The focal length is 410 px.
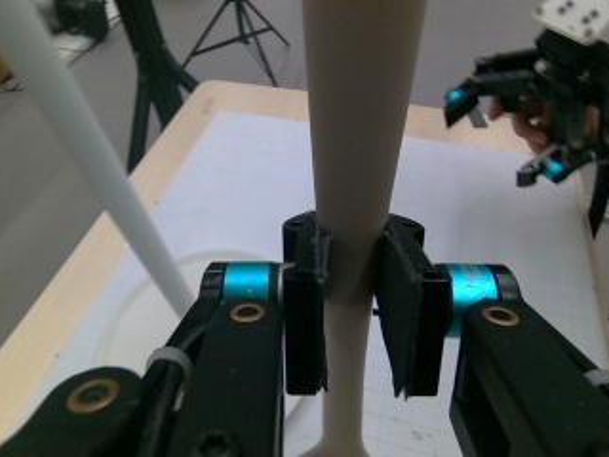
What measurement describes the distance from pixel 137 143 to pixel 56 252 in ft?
1.394

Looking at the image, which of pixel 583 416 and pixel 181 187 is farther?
pixel 181 187

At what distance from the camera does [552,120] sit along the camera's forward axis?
1.198 ft

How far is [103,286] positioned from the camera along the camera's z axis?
17.23 inches

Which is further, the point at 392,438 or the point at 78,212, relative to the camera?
the point at 78,212

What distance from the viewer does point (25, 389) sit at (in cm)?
37.8

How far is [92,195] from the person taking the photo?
4.590ft

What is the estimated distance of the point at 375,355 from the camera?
38.2 cm

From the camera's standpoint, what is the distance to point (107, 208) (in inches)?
8.49

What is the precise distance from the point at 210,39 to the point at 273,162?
1548mm

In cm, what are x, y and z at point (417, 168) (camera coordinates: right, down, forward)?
(14.7, -7.8, 53.3)

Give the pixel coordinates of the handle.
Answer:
[362, 143]

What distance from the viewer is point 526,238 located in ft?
1.503

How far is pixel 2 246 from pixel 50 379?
3.748 feet

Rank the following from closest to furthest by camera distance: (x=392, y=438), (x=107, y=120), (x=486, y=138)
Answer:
(x=392, y=438)
(x=486, y=138)
(x=107, y=120)

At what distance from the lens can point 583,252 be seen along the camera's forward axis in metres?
0.445

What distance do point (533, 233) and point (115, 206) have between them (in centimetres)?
43.7

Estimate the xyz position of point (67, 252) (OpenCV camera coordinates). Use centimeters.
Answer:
(-72.0, 7.2, 125.3)
